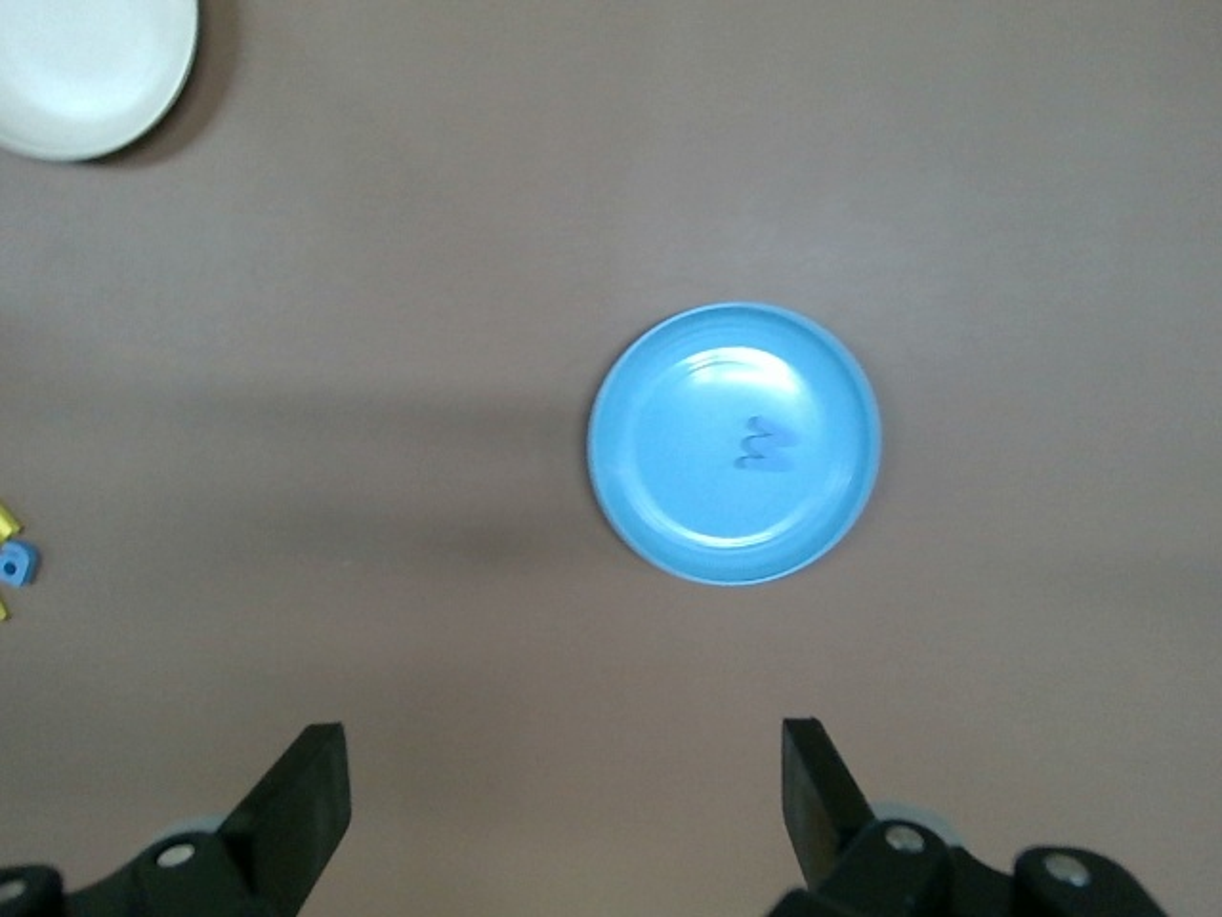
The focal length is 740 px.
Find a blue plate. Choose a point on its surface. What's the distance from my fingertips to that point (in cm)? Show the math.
Where the fingertips would meet: pixel (566, 730), depth ≈ 16.4 cm
Blue plate: pixel (736, 444), depth ≈ 52.6 cm
Forward = object depth - fingertip depth = 52.6 - 16.4 = 36.2 cm
Right of the fingertips ≈ 9.7 cm
Down from the fingertips ≈ -7.2 cm
Distance = sqrt(forward^2 + right^2 + down^2) = sqrt(36.2^2 + 9.7^2 + (-7.2)^2) = 38.2 cm
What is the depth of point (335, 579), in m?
0.57
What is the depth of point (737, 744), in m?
0.57
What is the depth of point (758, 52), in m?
0.49
